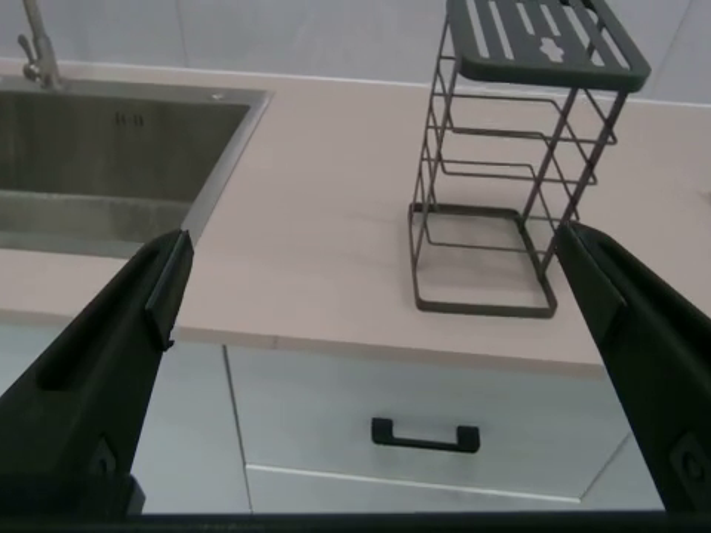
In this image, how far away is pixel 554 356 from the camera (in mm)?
357

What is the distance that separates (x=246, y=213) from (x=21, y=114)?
481 millimetres

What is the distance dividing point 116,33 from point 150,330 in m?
0.830

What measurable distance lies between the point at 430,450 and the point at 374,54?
595 mm

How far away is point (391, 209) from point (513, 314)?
17.2 cm

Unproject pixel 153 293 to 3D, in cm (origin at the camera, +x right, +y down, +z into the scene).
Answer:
(-4.4, 0.6, 10.2)

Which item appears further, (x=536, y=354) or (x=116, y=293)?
(x=536, y=354)

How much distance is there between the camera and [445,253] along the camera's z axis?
0.442 meters

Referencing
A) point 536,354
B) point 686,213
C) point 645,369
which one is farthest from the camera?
point 686,213

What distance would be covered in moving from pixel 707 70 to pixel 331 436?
80.8cm

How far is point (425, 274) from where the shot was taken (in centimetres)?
41.9

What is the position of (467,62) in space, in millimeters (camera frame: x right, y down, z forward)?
(64, -117, 283)

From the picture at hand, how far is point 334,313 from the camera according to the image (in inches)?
14.84

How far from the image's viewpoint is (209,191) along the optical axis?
0.499 meters

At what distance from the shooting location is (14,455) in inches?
2.58

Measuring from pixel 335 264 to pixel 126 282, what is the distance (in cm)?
32.3

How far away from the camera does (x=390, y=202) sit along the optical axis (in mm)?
511

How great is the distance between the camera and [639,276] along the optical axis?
4.15 inches

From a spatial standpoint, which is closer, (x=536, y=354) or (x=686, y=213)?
(x=536, y=354)

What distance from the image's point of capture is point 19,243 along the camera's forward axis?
1.383 ft

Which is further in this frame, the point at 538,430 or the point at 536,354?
the point at 538,430

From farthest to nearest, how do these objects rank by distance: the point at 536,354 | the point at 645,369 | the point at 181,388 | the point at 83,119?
the point at 83,119
the point at 181,388
the point at 536,354
the point at 645,369

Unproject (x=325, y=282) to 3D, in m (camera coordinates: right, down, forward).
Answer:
(-0.027, 0.014, 0.405)
